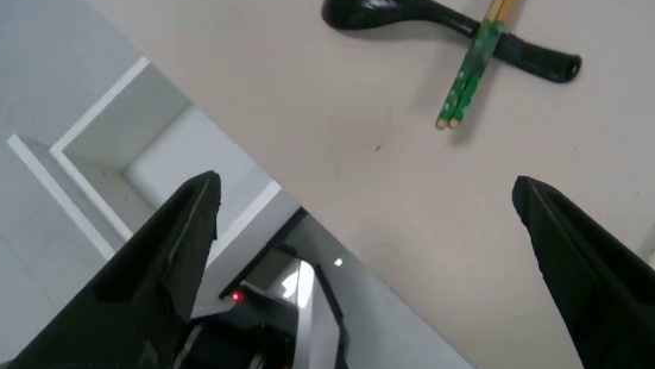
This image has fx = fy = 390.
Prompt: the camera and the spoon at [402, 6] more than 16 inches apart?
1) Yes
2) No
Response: 2) No

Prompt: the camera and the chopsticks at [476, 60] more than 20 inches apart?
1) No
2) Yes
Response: 1) No

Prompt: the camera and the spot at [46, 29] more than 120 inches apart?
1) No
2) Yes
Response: 1) No

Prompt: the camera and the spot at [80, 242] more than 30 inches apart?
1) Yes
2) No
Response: 1) Yes

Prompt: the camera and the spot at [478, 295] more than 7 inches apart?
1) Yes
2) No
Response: 1) Yes

